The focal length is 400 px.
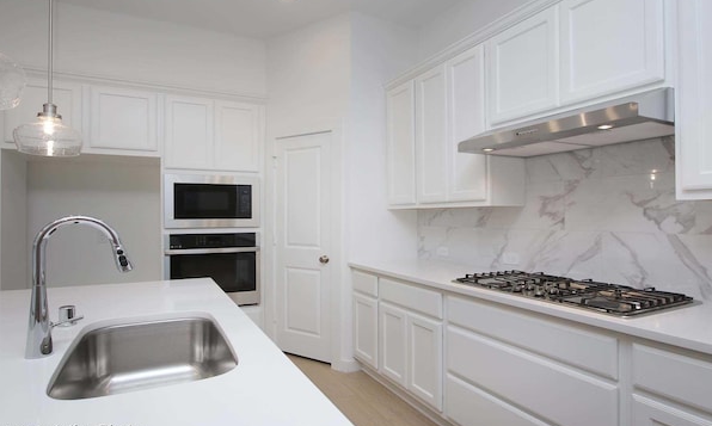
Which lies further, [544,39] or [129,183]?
[129,183]

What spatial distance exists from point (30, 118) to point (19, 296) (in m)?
1.72

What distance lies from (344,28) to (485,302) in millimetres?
2484

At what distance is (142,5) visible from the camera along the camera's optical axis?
3246mm

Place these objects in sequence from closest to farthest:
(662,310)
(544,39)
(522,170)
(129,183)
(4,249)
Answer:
(662,310) < (544,39) < (522,170) < (4,249) < (129,183)

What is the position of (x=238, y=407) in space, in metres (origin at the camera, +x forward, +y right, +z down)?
(0.80, -0.24, 0.39)

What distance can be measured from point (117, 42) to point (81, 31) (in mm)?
255

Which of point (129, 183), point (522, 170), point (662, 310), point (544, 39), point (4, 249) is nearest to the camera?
point (662, 310)

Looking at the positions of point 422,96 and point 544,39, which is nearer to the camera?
point 544,39

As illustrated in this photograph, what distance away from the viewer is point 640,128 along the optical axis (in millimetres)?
1647

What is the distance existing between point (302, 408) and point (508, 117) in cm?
192

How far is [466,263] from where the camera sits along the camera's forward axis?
9.70ft

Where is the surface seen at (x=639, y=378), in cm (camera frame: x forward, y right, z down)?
(132, 95, 56)

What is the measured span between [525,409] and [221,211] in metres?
2.82

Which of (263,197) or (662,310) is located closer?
(662,310)

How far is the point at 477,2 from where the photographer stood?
296 cm

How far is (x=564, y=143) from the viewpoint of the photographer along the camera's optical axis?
2032mm

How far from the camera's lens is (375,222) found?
131 inches

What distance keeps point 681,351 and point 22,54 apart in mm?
4293

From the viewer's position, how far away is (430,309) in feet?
7.50

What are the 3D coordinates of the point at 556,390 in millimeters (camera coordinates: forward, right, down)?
(1590, 806, 717)

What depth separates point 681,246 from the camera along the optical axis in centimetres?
175

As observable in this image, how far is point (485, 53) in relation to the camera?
2.33 m
